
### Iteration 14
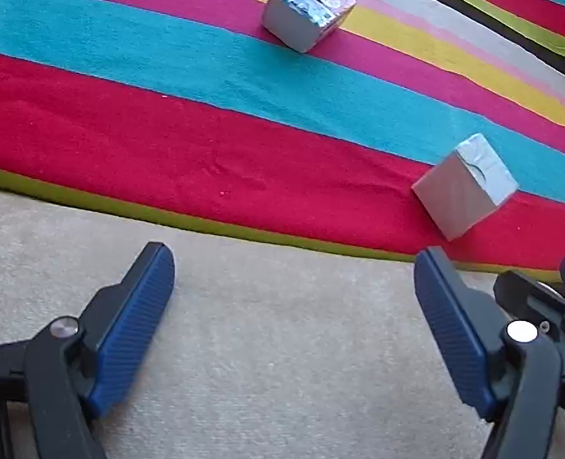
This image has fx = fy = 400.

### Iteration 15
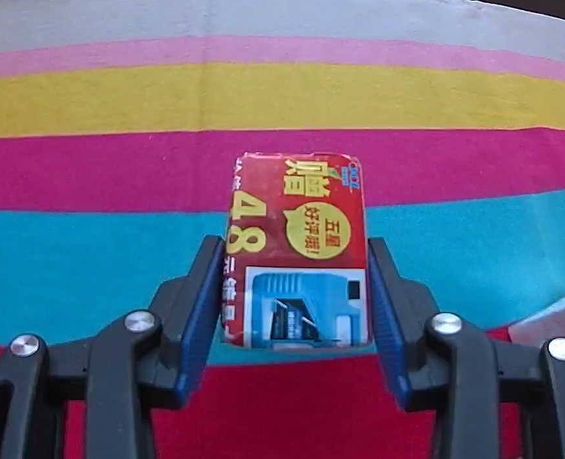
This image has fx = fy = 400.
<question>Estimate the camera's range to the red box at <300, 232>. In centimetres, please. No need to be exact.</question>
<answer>11</answer>
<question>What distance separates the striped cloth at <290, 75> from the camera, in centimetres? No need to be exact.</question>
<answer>20</answer>
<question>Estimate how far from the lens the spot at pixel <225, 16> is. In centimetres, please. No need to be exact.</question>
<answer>21</answer>
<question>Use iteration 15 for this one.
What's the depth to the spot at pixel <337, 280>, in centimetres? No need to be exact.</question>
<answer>10</answer>
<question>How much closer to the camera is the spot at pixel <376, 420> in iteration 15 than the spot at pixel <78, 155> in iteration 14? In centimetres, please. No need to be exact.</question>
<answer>2</answer>
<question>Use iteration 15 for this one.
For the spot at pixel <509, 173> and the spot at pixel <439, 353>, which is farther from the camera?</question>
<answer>spot at pixel <509, 173></answer>
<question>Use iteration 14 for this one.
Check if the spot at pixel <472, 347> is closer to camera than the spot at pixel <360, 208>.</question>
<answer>yep</answer>
